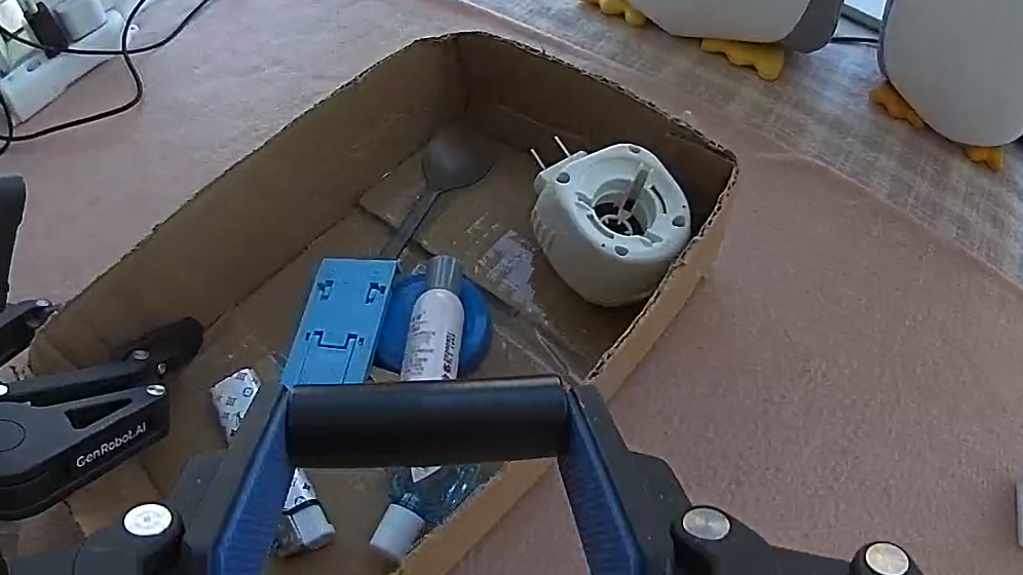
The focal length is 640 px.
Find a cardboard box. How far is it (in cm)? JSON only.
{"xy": [258, 160], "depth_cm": 27.2}
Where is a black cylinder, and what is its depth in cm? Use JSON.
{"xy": [422, 427], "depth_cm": 11.1}
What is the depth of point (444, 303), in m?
0.239
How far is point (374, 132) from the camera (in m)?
0.310
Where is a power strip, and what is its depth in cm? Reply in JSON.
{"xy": [57, 69], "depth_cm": 44.4}
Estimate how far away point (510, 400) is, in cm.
11.2
